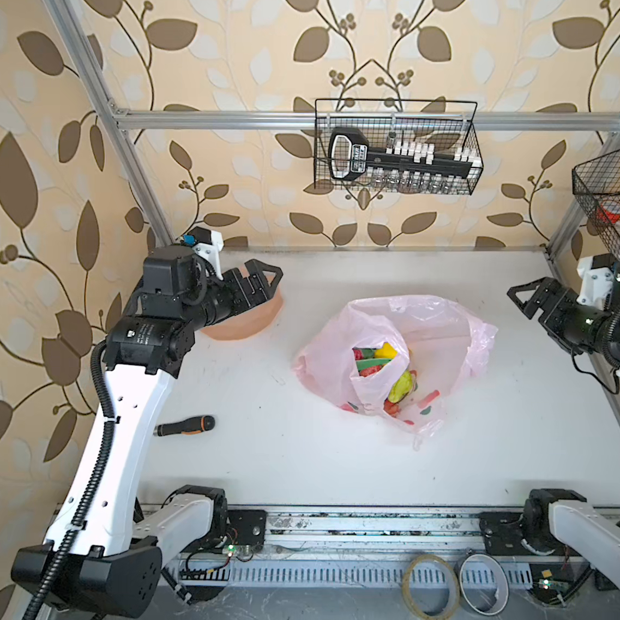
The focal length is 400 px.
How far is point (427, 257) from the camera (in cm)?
123.7
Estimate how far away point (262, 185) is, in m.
1.09
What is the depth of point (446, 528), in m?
0.76
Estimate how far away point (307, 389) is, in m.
0.91
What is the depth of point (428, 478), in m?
0.82
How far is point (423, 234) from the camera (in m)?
1.22
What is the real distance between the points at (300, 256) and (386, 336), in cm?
63.0
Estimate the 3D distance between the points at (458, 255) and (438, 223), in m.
0.13
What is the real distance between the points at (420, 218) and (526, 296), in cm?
36.7
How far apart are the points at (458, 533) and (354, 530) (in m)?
0.20
